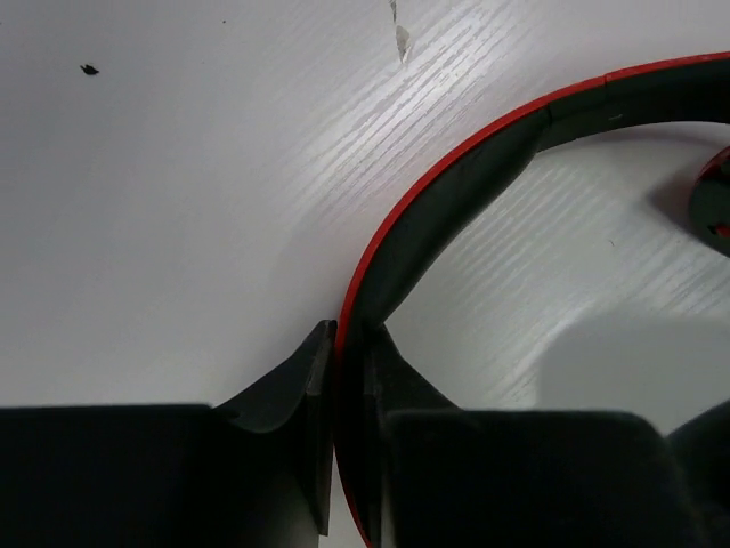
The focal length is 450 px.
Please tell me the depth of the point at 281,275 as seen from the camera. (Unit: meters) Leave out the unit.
0.147

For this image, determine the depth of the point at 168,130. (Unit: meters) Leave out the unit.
0.141

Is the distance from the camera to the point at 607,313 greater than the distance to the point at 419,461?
yes

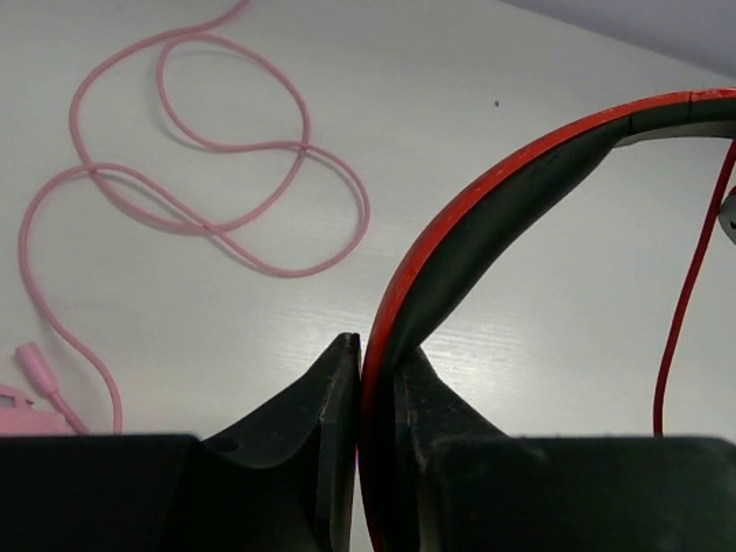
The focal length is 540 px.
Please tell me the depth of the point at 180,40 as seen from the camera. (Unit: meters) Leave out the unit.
0.412

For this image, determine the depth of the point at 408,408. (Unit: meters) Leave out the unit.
0.090

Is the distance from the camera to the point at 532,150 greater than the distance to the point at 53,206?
no

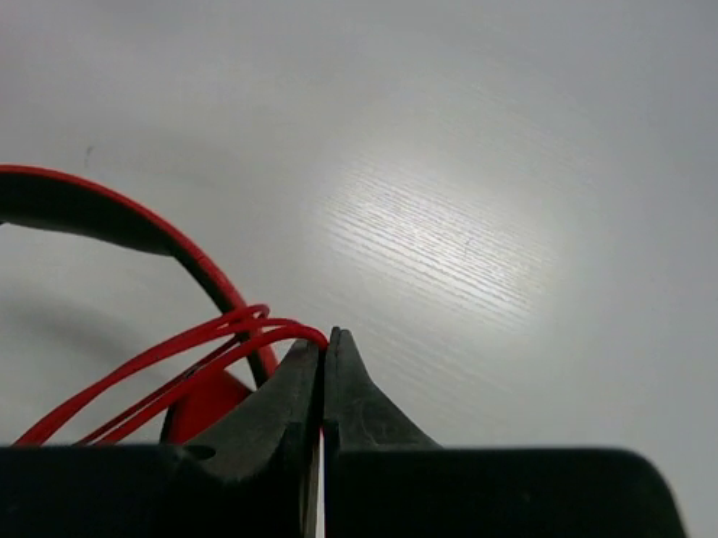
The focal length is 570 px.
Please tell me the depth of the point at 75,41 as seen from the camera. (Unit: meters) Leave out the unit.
0.359

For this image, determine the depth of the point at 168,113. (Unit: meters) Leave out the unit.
0.361

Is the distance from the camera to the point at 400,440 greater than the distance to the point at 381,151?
no

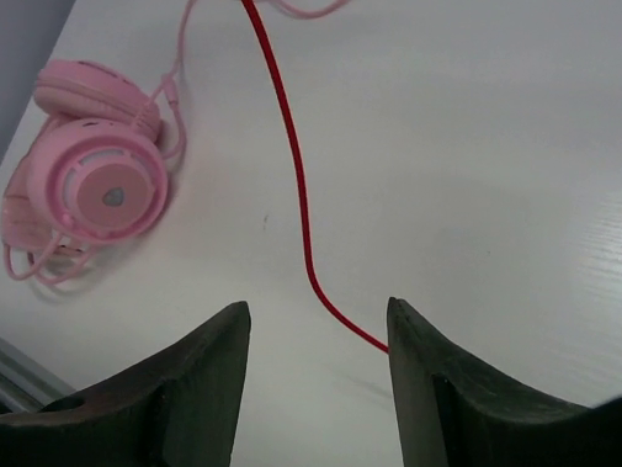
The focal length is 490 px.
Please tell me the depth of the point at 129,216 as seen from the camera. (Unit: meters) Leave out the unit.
0.405

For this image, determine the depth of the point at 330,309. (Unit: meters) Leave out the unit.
0.323

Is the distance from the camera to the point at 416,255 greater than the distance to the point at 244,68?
no

